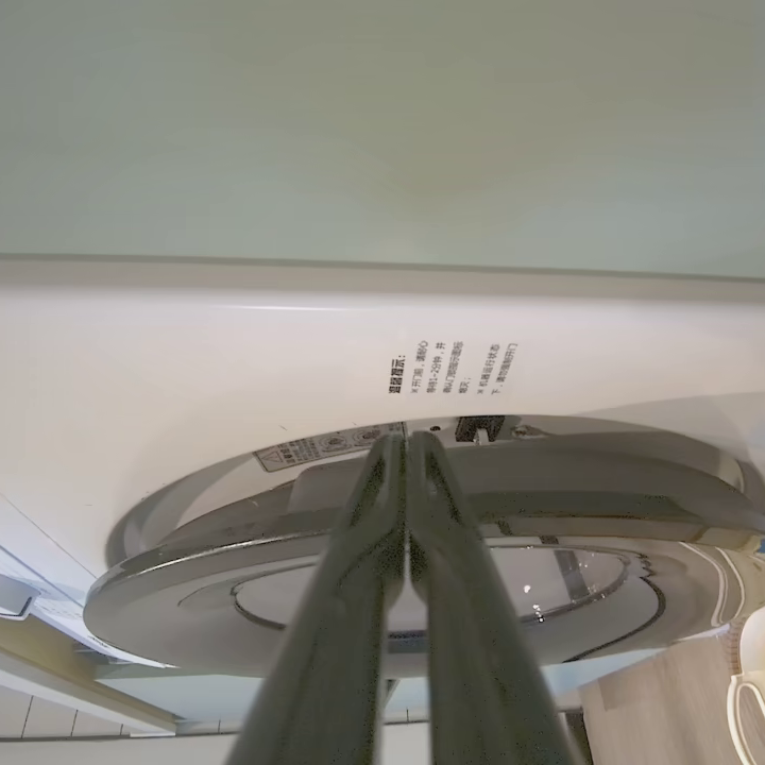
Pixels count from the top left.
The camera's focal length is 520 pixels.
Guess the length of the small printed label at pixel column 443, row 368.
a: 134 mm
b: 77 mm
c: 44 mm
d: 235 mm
c
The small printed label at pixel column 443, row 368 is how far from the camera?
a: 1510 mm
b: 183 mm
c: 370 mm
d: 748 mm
b
